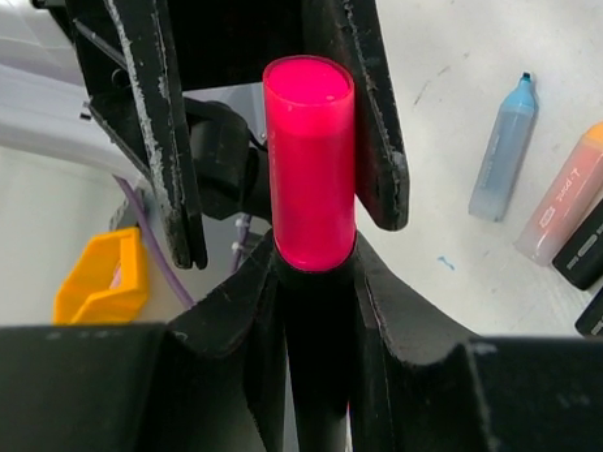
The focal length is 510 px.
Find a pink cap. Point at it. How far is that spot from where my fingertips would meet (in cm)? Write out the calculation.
Where the fingertips would meet: at (316, 213), depth ≈ 14.9 cm
Pink cap: at (309, 91), depth ≈ 8.2 cm
Forward = object depth − fingertip depth = 8.2 − 14.9 = -6.7 cm
Right of the fingertips ≈ -0.1 cm
Down from the fingertips ≈ -2.7 cm
Total distance = √(forward² + right² + down²) = √((-6.7)² + (-0.1)² + (-2.7)²) = 7.2 cm
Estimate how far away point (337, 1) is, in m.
0.097
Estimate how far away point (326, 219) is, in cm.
9.0
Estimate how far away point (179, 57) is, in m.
0.147
